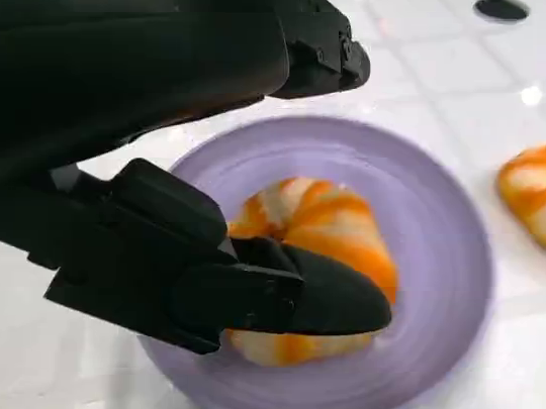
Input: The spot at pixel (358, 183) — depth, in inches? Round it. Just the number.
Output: 10
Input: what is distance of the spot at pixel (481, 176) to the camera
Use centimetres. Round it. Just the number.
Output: 27
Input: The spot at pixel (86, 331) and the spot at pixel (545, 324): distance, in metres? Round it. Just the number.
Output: 0.25
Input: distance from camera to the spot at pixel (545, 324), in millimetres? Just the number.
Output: 206
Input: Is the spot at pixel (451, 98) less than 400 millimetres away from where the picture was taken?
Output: Yes
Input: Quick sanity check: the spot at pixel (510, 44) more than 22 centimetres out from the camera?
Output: Yes
